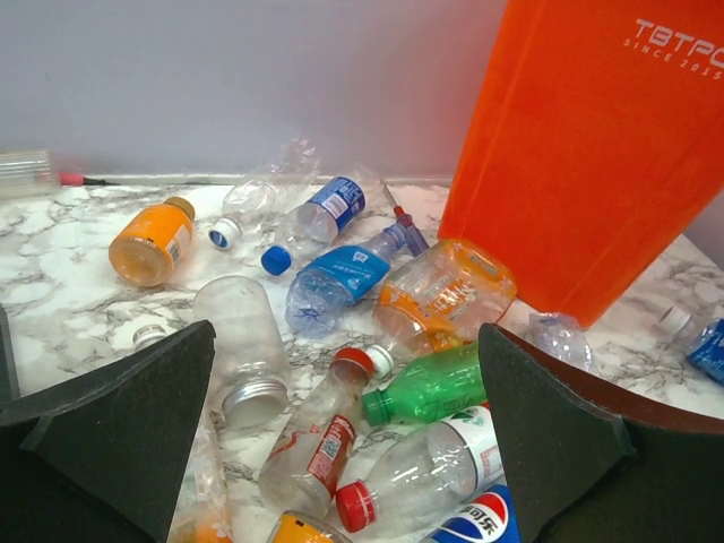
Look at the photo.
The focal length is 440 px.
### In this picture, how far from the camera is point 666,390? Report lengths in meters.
Around 0.503m.

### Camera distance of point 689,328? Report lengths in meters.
Roughly 0.540m.

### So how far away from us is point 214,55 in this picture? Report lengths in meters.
Point 214,55 sits about 0.536m away.

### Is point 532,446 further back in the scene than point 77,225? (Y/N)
N

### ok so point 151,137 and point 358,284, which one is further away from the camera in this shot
Point 151,137.

